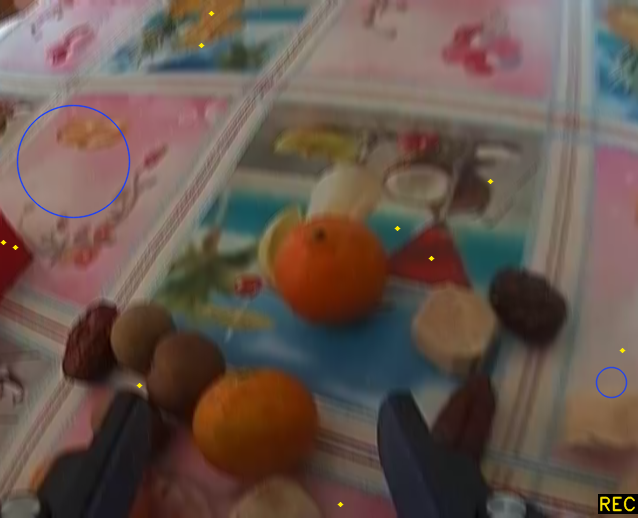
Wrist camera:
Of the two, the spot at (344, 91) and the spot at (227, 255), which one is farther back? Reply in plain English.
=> For the spot at (344, 91) versus the spot at (227, 255), the deeper object is the spot at (344, 91).
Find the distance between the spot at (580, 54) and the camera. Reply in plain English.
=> The range from the camera to the spot at (580, 54) is 9.1 inches.
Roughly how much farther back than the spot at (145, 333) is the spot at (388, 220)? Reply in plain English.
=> The depth of the spot at (388, 220) exceeds that of the spot at (145, 333) by 1.3 inches.
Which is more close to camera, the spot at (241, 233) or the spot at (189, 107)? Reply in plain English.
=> Between the spot at (241, 233) and the spot at (189, 107), the lens is nearest to the spot at (241, 233).
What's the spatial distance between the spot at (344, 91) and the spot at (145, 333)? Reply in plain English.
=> The distance separating the spot at (344, 91) and the spot at (145, 333) is roughly 5.7 inches.
